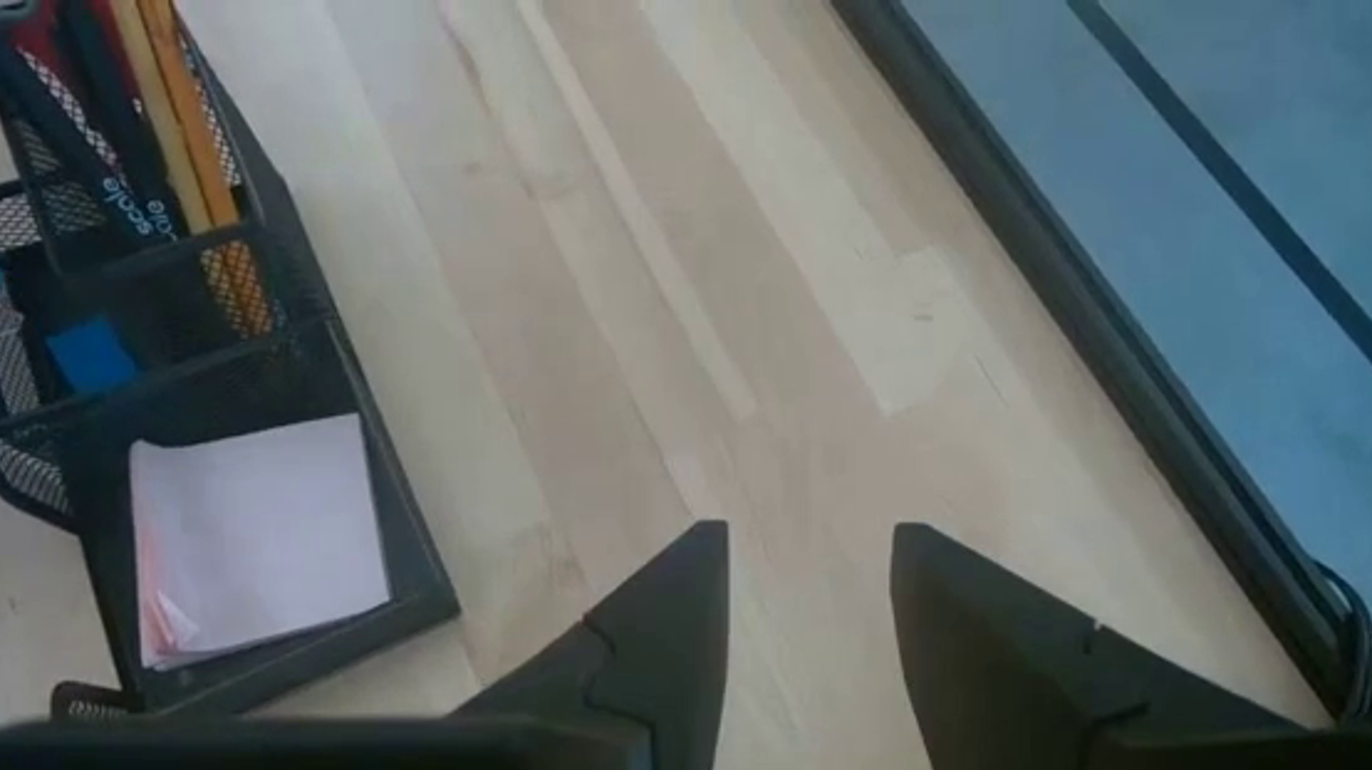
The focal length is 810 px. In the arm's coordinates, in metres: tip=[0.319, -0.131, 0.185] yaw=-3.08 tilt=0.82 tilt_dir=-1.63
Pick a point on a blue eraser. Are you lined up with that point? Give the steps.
Blue eraser: pixel (95, 360)
Going straight down, the gripper lands at: (700, 733)
Error right in the picture ~ -0.211 m
Error up in the picture ~ 0.111 m
Picture right, in the arm's axes = (cos(yaw), sin(yaw)) = (cos(-3.08), sin(-3.08)) = (-0.998, -0.062)
Picture up, in the arm's axes = (-sin(yaw), cos(yaw)) = (0.062, -0.998)
Move = error right * picture right + error up * picture up = -0.211 * (-0.998, -0.062) + 0.111 * (0.062, -0.998) = (0.217, -0.098) m
Goal = tip + move = (0.319, -0.131) + (0.217, -0.098) = (0.536, -0.229) m
Distance to move = sqrt(0.217**2 + (-0.098)**2) = 0.238 m
Lined up (within 0.02 m)? 0.238 >= 0.02, so no
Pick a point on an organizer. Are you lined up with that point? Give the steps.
Organizer: pixel (248, 367)
Going straight down, the gripper lands at: (700, 733)
Error right in the picture ~ -0.155 m
Error up in the picture ~ 0.106 m
Picture right, in the arm's axes = (cos(yaw), sin(yaw)) = (cos(-3.08), sin(-3.08)) = (-0.998, -0.062)
Picture up, in the arm's axes = (-sin(yaw), cos(yaw)) = (0.062, -0.998)
Move = error right * picture right + error up * picture up = -0.155 * (-0.998, -0.062) + 0.106 * (0.062, -0.998) = (0.161, -0.096) m
Goal = tip + move = (0.319, -0.131) + (0.161, -0.096) = (0.480, -0.227) m
Distance to move = sqrt(0.161**2 + (-0.096)**2) = 0.187 m
Lined up (within 0.02 m)? 0.187 >= 0.02, so no
